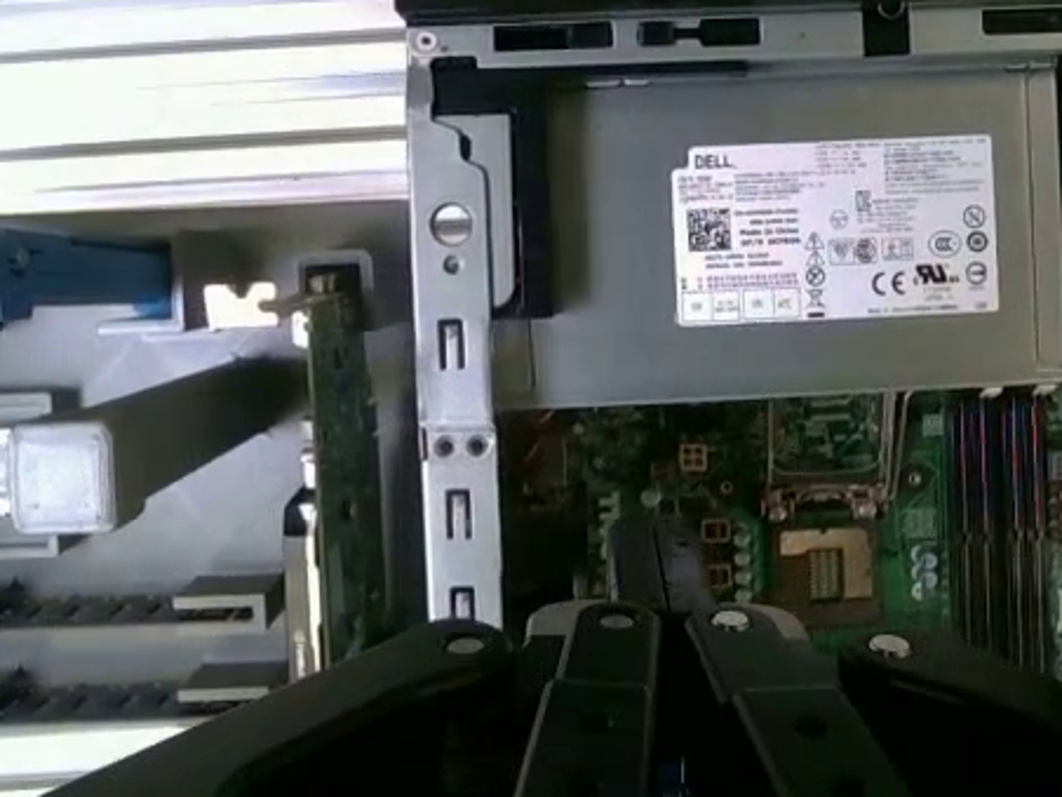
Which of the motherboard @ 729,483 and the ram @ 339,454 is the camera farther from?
The motherboard is deeper.
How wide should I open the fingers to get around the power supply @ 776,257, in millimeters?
Around 77 millimeters across.
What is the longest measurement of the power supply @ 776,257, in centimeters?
I'd guess 12.2 centimeters.
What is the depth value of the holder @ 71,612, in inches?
Close to 14.2 inches.
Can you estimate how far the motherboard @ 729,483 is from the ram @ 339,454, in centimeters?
That's roughly 14.9 centimeters.
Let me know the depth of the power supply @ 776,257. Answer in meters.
The camera is 0.221 meters from the power supply @ 776,257.
